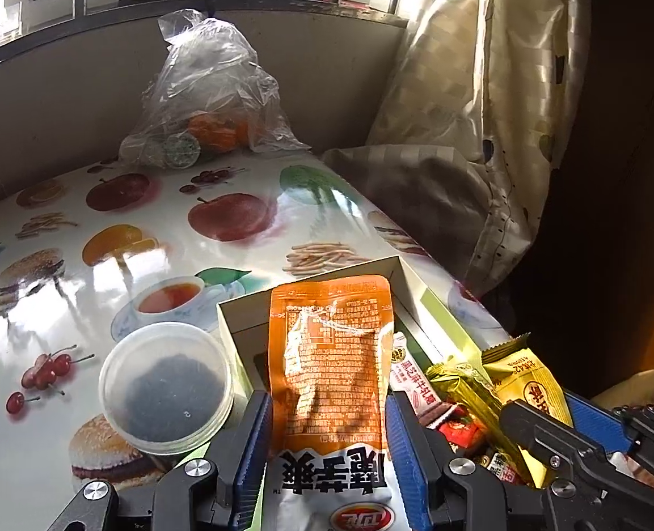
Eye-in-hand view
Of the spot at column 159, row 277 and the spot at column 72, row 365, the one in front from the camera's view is the spot at column 72, row 365.
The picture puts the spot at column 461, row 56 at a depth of 565 mm.
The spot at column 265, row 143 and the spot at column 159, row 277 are 216 mm apart.
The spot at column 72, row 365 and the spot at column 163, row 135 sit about 298 mm from each other.
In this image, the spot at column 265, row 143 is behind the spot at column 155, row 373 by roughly 255 mm.
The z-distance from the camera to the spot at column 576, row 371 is 743 mm.
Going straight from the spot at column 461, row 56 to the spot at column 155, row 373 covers 719 mm.
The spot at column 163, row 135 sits 380 mm from the camera.
